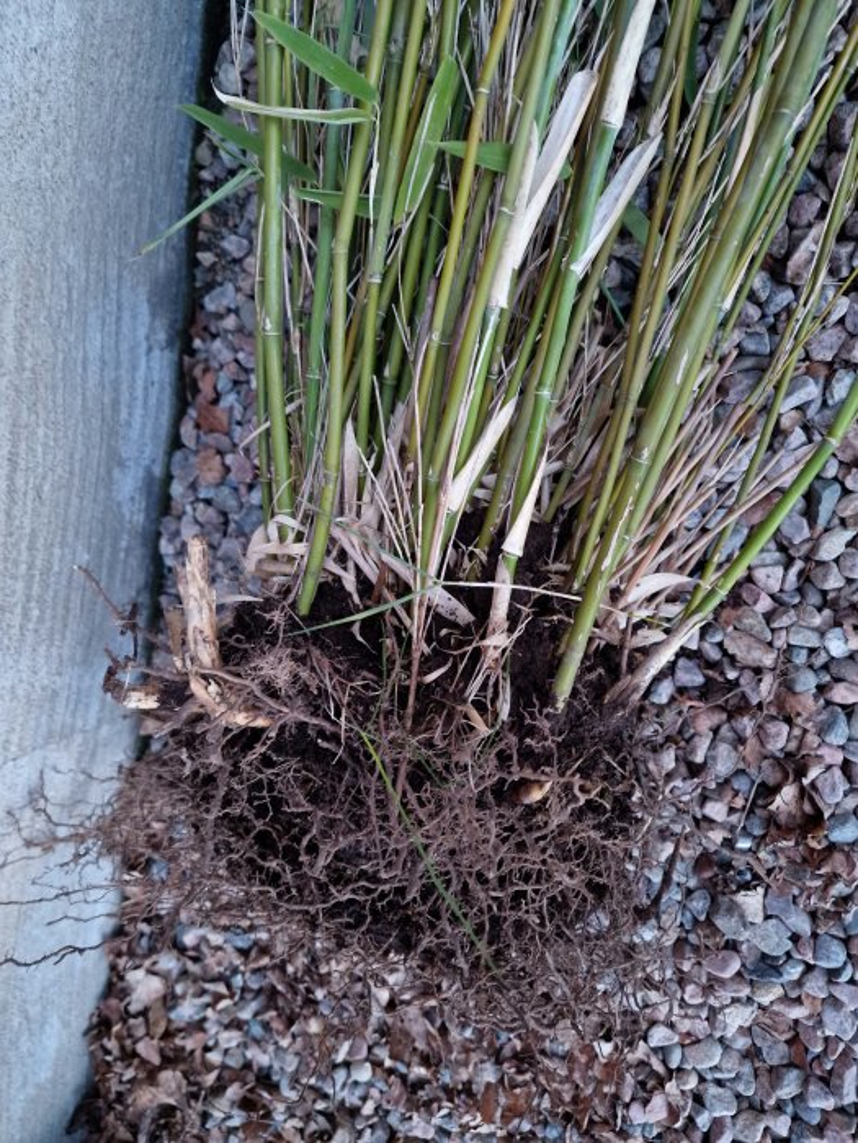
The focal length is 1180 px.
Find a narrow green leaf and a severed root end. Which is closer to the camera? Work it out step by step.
Narrow green leaf: at (427, 139), depth ≈ 66.2 cm
Severed root end: at (192, 657), depth ≈ 76.5 cm
Compare the depths: 66.2 < 76.5
Closer: narrow green leaf
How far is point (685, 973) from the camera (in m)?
0.89
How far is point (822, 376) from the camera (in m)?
0.85
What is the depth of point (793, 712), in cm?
87.0
